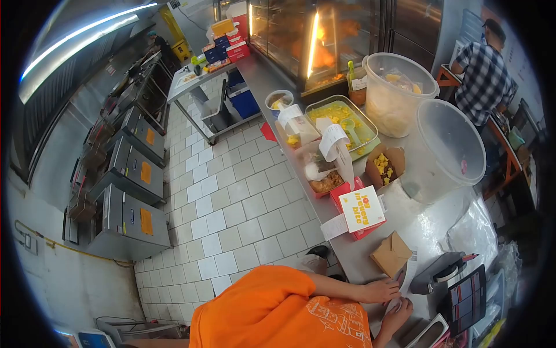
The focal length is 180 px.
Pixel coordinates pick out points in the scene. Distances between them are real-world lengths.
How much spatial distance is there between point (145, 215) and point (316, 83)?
5.110ft

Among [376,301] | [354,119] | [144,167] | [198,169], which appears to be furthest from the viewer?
[198,169]

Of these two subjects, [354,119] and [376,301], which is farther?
[354,119]

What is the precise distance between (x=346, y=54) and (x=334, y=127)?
1.449ft

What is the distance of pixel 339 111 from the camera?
2.370 feet

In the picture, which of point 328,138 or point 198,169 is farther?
point 198,169

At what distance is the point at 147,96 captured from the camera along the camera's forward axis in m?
2.496

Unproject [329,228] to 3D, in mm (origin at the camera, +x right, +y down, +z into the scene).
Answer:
(153, 166, 512)

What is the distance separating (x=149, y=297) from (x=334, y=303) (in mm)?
1963

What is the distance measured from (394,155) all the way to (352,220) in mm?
284

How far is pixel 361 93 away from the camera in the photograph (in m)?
0.676

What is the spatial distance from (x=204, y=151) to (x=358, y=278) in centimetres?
191.1

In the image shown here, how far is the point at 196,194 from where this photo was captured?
1653mm

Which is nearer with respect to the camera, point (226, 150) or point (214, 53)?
point (214, 53)

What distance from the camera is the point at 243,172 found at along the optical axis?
5.367ft

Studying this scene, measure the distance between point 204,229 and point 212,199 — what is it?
0.956ft

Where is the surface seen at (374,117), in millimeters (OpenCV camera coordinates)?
(373, -221, 603)

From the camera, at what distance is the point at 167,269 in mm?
1295

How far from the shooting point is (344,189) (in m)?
0.525

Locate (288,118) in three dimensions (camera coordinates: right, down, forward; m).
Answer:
(0.031, -0.190, 0.591)

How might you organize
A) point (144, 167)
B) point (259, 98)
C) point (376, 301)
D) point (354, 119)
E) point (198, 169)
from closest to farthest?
1. point (376, 301)
2. point (354, 119)
3. point (259, 98)
4. point (144, 167)
5. point (198, 169)

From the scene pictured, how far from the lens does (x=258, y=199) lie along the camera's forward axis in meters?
1.500

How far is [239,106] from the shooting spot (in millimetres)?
1677
